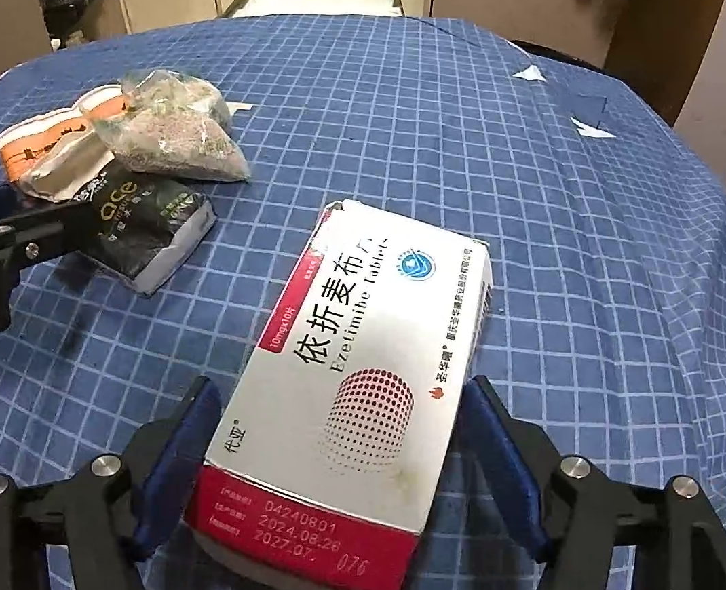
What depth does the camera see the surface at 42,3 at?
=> Approximately 58.5 cm.
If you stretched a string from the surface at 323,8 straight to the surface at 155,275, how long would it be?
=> Approximately 206.1 cm.
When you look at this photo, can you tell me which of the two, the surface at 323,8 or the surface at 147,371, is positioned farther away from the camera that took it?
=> The surface at 323,8.
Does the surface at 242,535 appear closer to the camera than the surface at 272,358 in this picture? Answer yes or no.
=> Yes.
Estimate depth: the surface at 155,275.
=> Approximately 13.8 cm.
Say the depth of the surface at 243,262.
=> Approximately 15.1 cm.
